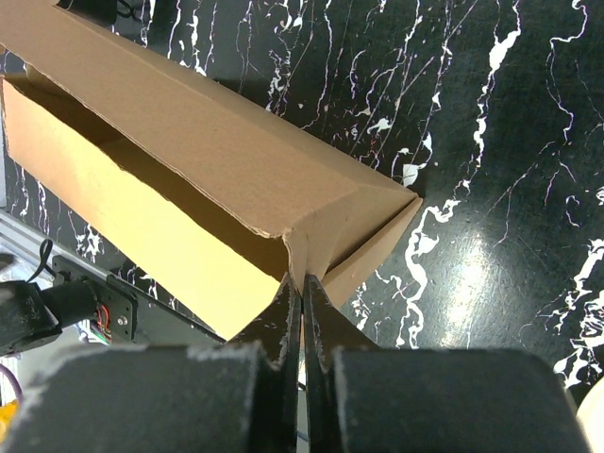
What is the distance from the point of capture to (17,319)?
45.1cm

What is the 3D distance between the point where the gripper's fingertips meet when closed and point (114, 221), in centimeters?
14.3

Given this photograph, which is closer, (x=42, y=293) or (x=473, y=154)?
(x=473, y=154)

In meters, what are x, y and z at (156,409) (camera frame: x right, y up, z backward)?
(-0.013, -0.015, -0.031)

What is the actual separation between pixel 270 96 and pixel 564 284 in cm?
30.1

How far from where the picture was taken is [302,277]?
13.4 centimetres

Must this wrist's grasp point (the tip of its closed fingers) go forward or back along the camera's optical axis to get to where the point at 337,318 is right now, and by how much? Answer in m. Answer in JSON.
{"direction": "back", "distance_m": 0.055}

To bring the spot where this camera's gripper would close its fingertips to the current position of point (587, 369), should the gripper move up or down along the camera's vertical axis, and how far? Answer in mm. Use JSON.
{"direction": "down", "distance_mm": 86}

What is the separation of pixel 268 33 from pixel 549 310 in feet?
1.128

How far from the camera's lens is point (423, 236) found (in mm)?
319

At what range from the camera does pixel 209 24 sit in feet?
1.253

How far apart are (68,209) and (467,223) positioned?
22.46 inches

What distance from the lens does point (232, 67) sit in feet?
1.240

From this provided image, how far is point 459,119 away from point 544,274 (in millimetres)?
136

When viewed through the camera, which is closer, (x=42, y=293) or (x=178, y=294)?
(x=178, y=294)

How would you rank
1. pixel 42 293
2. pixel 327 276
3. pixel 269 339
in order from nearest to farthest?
pixel 269 339, pixel 327 276, pixel 42 293

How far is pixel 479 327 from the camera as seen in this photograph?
1.020 ft

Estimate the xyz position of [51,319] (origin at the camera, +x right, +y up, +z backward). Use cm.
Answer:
(-33.4, -11.7, -48.1)

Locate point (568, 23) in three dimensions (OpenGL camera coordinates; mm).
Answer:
(177, 139, -246)

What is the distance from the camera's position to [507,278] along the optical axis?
29.4 cm

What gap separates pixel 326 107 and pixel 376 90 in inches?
1.90

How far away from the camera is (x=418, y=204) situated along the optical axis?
292mm

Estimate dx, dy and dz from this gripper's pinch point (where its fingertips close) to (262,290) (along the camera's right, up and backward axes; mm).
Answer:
(-18, -9, -26)

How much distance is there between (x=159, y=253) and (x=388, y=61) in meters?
0.236

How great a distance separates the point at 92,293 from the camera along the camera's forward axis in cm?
55.3

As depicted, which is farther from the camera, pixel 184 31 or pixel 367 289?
pixel 184 31

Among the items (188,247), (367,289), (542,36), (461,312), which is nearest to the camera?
(188,247)
